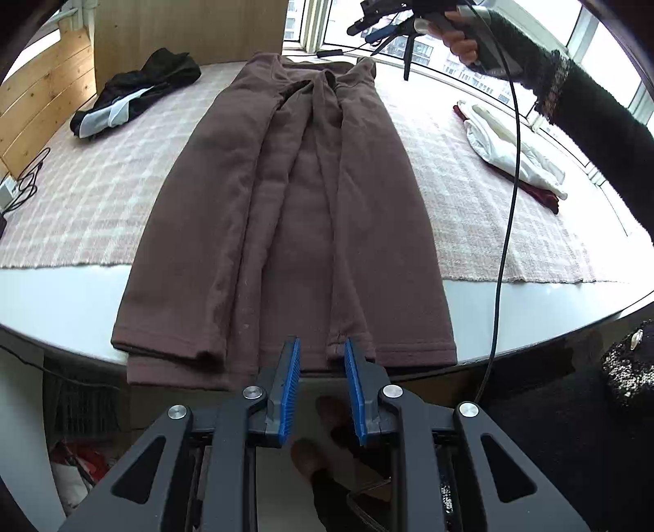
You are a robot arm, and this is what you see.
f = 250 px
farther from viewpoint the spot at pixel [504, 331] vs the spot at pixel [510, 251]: the spot at pixel [510, 251]
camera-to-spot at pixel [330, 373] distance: 14.8 cm
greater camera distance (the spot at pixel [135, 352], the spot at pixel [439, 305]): the spot at pixel [439, 305]
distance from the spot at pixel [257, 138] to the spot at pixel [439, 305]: 22.2 cm
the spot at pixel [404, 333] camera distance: 15.4 cm
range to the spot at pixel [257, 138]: 21.7 cm
